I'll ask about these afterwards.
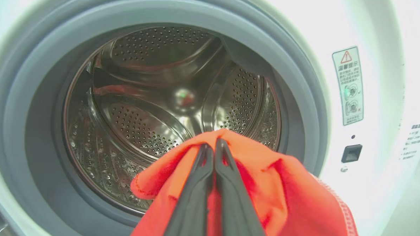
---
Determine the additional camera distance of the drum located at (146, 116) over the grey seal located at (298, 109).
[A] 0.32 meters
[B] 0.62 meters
A

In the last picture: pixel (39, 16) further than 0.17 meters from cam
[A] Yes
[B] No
B

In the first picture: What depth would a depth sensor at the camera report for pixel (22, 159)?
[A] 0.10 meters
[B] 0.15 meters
B

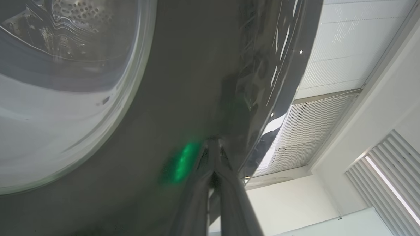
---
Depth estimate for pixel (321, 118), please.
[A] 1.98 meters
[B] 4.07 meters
A

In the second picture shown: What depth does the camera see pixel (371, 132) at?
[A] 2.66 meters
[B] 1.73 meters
B

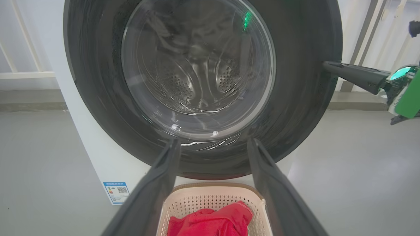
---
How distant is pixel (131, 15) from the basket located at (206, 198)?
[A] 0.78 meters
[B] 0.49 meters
B

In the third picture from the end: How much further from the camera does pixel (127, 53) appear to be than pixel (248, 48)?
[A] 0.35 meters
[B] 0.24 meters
B

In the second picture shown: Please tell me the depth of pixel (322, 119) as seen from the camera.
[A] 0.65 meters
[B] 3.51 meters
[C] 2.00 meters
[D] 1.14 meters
C

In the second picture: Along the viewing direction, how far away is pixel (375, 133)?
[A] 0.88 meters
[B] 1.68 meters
B

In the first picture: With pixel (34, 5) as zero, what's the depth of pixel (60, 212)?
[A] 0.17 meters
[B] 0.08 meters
B

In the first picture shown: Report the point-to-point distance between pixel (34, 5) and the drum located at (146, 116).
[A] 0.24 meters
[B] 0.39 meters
B

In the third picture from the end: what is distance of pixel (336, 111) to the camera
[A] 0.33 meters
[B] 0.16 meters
B

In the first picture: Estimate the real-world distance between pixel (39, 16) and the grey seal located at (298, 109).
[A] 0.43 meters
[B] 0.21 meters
B

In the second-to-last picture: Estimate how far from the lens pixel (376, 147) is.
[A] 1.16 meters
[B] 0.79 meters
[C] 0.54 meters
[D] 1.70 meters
D

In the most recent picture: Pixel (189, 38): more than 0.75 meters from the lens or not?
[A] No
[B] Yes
A

